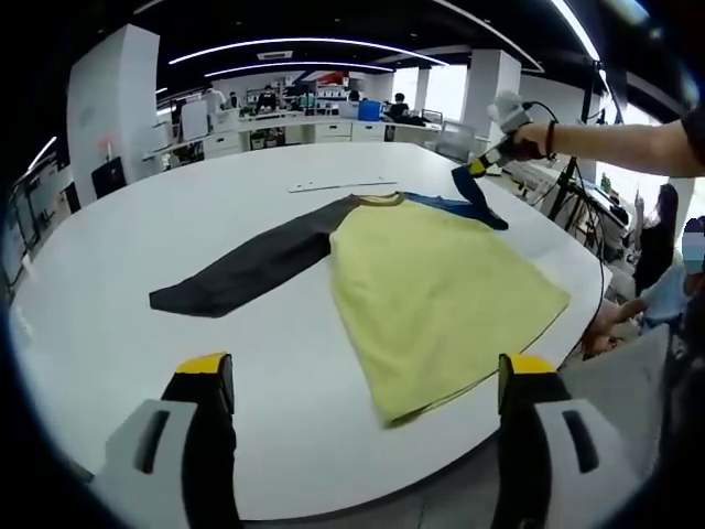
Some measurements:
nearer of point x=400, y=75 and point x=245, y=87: point x=245, y=87
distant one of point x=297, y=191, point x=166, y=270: point x=297, y=191
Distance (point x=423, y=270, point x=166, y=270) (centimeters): 42.9
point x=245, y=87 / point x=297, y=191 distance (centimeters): 643.7
